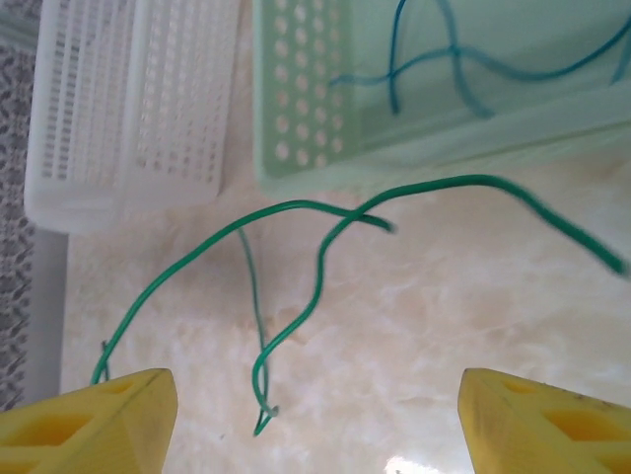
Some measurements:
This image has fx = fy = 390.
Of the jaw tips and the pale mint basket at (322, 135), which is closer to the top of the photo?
The pale mint basket at (322, 135)
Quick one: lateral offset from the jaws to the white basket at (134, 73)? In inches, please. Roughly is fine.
Left 5 inches
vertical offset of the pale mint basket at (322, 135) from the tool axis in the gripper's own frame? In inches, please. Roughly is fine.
Up 1 inch
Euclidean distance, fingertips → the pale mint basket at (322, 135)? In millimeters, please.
171 millimeters
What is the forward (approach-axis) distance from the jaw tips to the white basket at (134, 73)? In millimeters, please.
207 millimeters
